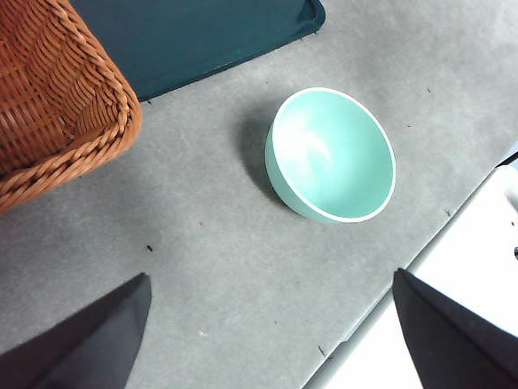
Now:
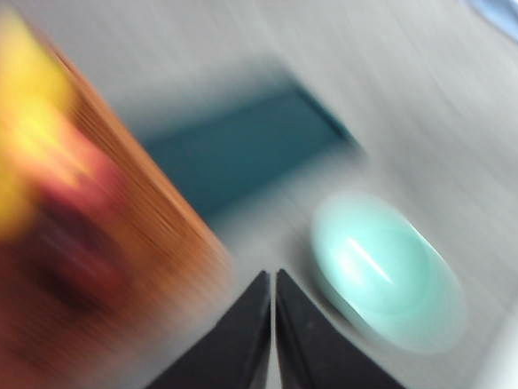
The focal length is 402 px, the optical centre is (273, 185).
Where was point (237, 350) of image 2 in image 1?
on the gripper
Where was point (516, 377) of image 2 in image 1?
[437, 267]
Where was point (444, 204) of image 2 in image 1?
[400, 90]
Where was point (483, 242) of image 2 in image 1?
[431, 134]
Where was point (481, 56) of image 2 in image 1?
out of view
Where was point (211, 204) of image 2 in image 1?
[133, 51]
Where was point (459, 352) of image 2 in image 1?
[389, 240]
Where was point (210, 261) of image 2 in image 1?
[127, 120]
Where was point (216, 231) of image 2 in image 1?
[138, 86]
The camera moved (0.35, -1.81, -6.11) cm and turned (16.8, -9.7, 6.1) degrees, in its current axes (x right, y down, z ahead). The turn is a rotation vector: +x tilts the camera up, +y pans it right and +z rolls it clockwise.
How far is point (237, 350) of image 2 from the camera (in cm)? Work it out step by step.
Match in image 1: it moves with the camera, so can't triangulate
Depth by eye ≈ 7.9 cm
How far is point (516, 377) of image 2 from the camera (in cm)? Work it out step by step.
Match in image 1: (437, 267)
Lens distortion: small
With the camera's turn undone = (437, 267) rotated by (-16.8, 9.7, -6.1) degrees = (565, 390)
Parallax in x = 565 − 516 = 49 px
Pixels from centre = 565 − 273 = 292 px
Depth = (focal length × move right − pixels from centre × move ahead) / parallax = (402 × 0.35 − 292 × (-6.11)) / 49 = (140.7 − (-1784.12)) / 49 = 1924.82 / 49 = 39.3 cm
